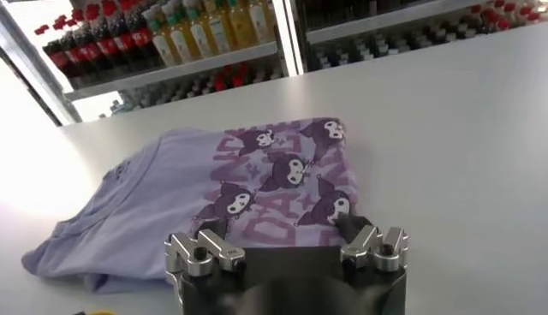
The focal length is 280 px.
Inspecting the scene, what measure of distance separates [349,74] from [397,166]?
22.6 cm

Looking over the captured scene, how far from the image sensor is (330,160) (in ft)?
0.860

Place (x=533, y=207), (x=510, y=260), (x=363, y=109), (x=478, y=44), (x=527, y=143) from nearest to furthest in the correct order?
(x=510, y=260) < (x=533, y=207) < (x=527, y=143) < (x=363, y=109) < (x=478, y=44)

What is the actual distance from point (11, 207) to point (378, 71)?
0.543 meters

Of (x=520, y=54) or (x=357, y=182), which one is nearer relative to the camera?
(x=357, y=182)

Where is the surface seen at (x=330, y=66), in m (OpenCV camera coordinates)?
(0.197, -0.342, 1.038)

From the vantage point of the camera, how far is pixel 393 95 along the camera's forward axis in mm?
357

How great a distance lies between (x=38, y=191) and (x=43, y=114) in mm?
2184

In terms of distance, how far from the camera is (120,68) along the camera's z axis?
1.070 m

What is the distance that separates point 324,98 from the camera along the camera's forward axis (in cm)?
39.8

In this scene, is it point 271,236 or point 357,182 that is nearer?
point 271,236

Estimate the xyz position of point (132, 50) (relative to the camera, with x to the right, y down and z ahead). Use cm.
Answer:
(-53.1, -39.6, 102.2)

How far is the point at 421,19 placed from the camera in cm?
110.1

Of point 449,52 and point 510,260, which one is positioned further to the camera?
point 449,52

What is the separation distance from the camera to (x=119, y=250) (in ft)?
0.786

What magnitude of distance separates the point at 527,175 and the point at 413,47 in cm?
93.3

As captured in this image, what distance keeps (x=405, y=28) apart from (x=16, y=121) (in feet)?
8.702

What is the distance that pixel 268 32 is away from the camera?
940 mm

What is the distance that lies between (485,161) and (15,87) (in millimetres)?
2634

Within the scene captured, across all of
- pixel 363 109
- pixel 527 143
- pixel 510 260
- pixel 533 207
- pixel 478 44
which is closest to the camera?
pixel 510 260

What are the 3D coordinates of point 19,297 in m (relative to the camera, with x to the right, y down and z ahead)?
(-0.224, 0.120, 0.243)

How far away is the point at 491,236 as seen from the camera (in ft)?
0.614

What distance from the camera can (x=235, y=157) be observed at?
0.984 feet
